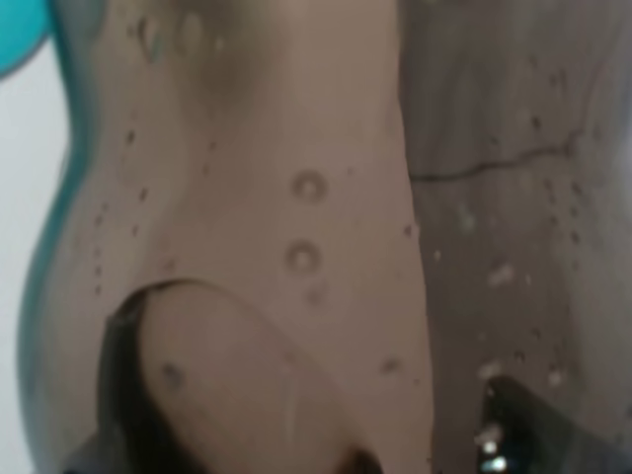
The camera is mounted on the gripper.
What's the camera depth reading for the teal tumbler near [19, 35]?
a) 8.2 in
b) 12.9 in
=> a
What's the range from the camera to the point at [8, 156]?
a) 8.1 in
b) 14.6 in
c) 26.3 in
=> a
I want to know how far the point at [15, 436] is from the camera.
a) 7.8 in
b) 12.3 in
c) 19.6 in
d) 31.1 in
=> a
